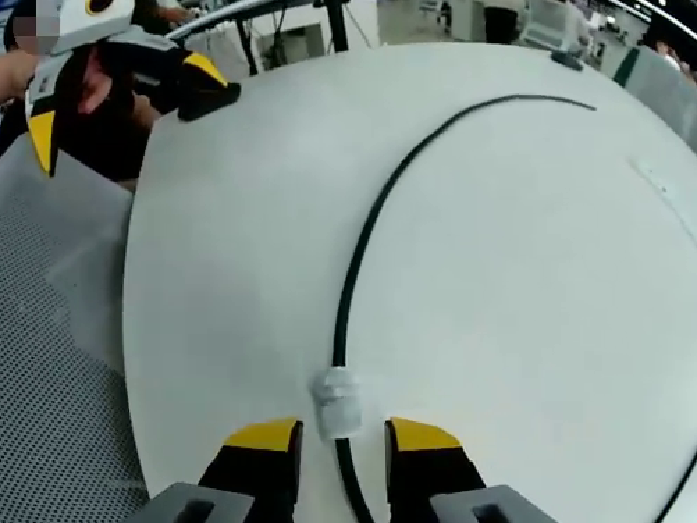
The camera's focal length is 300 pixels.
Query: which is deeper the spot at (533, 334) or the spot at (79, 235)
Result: The spot at (79, 235).
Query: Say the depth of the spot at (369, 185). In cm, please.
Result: 21.7 centimetres.
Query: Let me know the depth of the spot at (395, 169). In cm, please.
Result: 21.9 centimetres.
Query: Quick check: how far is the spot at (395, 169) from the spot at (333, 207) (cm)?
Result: 6.0 centimetres.
